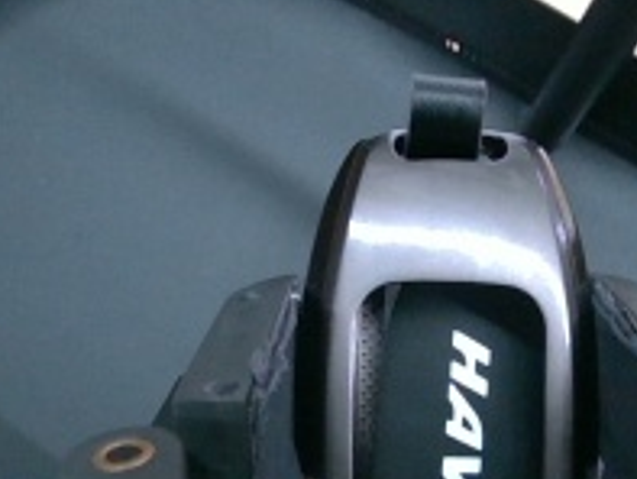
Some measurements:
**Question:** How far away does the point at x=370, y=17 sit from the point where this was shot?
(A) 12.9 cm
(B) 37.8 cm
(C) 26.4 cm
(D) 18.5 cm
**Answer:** (D) 18.5 cm

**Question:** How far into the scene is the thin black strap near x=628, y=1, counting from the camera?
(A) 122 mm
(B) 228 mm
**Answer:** (A) 122 mm

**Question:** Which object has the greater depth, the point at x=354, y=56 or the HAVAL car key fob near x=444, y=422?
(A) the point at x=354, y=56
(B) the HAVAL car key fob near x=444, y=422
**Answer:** (A) the point at x=354, y=56

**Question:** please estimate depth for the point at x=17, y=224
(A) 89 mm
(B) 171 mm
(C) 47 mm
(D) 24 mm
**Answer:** (B) 171 mm

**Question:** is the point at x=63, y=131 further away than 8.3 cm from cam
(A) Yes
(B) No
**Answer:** (A) Yes

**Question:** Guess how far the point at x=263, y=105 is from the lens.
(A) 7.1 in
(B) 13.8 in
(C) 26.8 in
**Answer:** (A) 7.1 in

